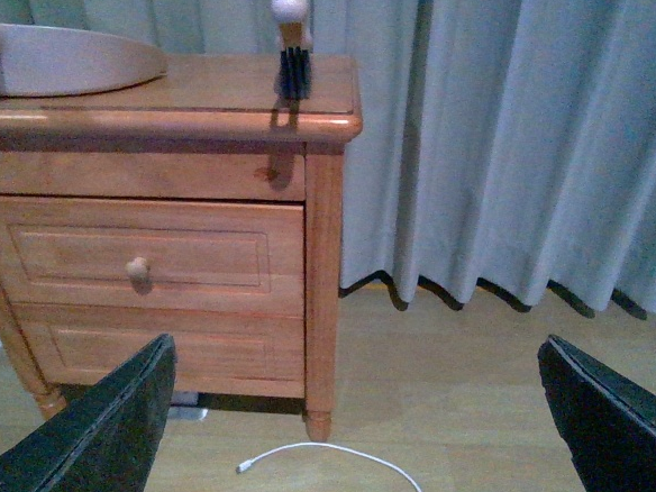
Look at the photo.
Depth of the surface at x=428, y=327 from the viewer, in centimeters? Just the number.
92.1
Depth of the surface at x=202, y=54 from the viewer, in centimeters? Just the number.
67.7
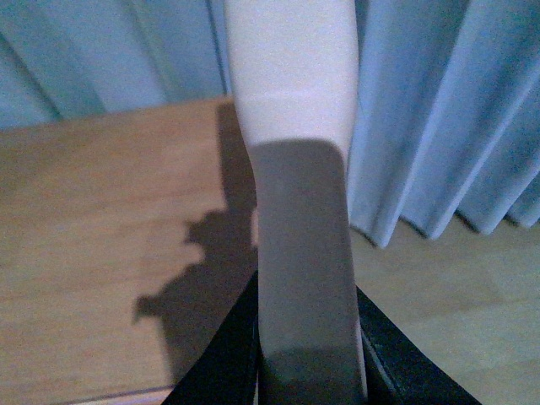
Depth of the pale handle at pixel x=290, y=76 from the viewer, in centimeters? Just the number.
8.7
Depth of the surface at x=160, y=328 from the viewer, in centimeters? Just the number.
29.5
